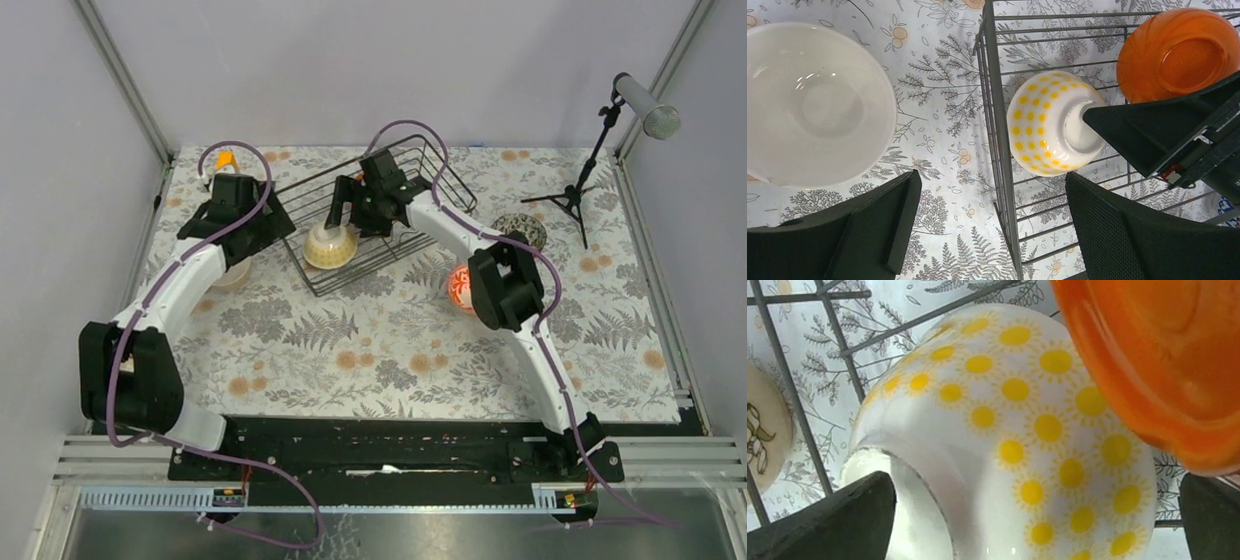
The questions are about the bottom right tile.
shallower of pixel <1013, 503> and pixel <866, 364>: Pixel <1013, 503>
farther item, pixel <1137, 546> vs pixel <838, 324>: Pixel <838, 324>
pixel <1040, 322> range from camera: 6 inches
